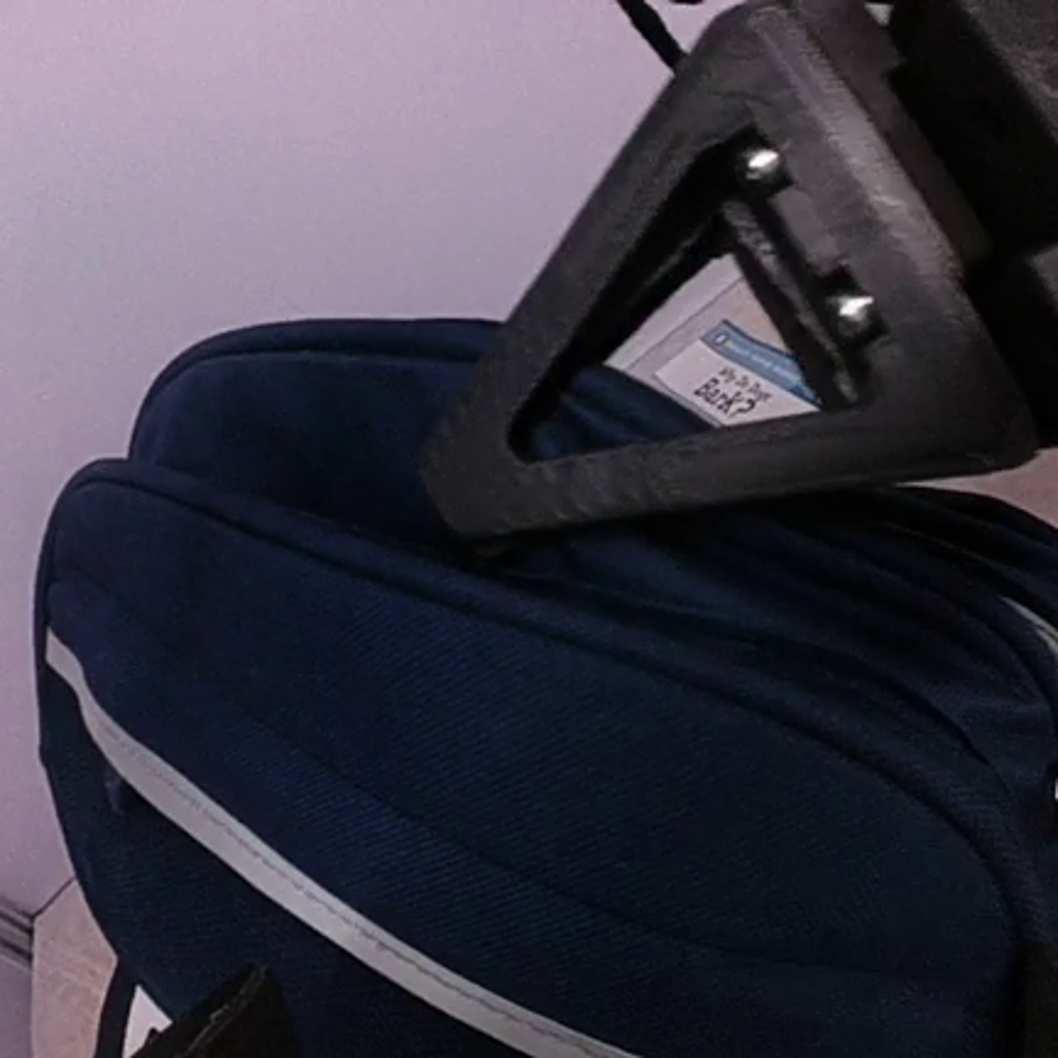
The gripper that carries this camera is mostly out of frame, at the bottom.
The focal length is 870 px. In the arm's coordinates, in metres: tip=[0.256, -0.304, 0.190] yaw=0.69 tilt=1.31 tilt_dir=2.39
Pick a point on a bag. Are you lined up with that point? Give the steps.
Bag: pixel (645, 846)
Going straight down, the gripper lands at: (703, 1042)
Gap right in the picture ≈ 0.000 m
Gap up in the picture ≈ 0.023 m
Picture right, in the arm's axes = (cos(yaw), sin(yaw)) = (cos(0.69), sin(0.69)) = (0.771, 0.637)
Picture up, in the arm's axes = (-sin(yaw), cos(yaw)) = (-0.637, 0.771)
Move = gap right * picture right + gap up * picture up = 0.000 * (0.771, 0.637) + 0.023 * (-0.637, 0.771) = (-0.015, 0.018) m
New position = tip + move = (0.256, -0.304) + (-0.015, 0.018) = (0.241, -0.286) m
Distance to move = sqrt((-0.015)^2 + 0.018^2) = 0.023 m
Lined up (within 0.02 m)? 0.023 >= 0.02, so no
